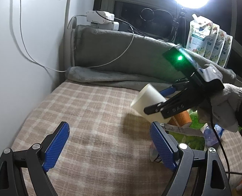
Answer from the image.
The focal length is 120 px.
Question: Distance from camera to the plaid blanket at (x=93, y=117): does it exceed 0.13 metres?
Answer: Yep.

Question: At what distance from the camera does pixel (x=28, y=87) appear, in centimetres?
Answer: 25.0 centimetres from the camera.

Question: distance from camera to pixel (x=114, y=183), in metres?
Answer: 0.159 metres, roughly.

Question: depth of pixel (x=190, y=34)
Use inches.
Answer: Close to 17.8 inches.

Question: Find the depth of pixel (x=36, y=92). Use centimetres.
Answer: 29.5 centimetres, roughly.

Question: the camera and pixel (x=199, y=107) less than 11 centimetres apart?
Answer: Nope.

